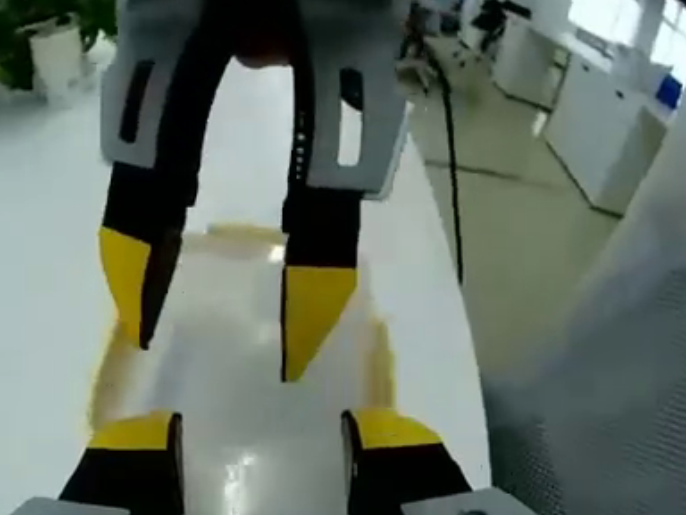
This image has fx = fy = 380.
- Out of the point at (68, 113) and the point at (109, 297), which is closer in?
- Between the point at (68, 113) and the point at (109, 297), the one more in the foreground is the point at (109, 297).
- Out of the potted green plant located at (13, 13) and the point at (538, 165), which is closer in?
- Between the potted green plant located at (13, 13) and the point at (538, 165), the one more in the foreground is the potted green plant located at (13, 13).
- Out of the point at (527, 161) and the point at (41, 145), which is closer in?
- Between the point at (527, 161) and the point at (41, 145), the one more in the foreground is the point at (41, 145).
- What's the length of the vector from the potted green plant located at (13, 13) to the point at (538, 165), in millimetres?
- Straight-line distance, the potted green plant located at (13, 13) to the point at (538, 165): 2701mm.
